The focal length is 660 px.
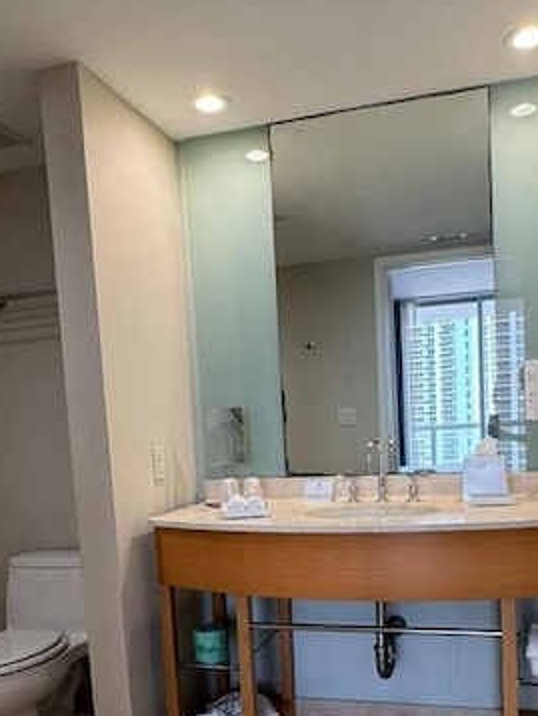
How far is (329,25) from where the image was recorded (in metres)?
2.03

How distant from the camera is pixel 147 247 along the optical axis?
2462 mm

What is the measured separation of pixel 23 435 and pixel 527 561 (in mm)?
2147

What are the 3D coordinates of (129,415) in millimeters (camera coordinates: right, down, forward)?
(-456, 218, 2208)

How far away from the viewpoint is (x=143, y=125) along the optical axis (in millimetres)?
2550

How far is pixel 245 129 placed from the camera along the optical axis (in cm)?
270

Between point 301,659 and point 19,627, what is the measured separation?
1.16 m

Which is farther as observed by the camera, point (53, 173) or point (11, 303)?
point (11, 303)

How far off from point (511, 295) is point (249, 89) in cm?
111

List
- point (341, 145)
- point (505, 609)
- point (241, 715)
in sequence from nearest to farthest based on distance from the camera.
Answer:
point (505, 609), point (241, 715), point (341, 145)

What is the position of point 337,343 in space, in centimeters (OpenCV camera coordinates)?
(27, -2, 255)

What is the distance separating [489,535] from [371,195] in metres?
1.37

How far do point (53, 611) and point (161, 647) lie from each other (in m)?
0.58

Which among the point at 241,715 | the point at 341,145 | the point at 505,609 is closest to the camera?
the point at 505,609

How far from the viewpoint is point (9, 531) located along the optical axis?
2890 millimetres

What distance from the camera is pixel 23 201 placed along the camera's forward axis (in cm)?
300

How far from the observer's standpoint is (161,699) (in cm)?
217

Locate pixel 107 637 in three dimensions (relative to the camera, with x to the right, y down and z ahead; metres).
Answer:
(-0.53, 0.93, 2.05)

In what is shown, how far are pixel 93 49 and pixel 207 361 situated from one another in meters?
1.08

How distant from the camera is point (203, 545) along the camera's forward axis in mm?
2074

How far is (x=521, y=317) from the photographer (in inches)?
91.2

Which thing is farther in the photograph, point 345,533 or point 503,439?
point 503,439

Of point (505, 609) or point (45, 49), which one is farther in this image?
point (45, 49)
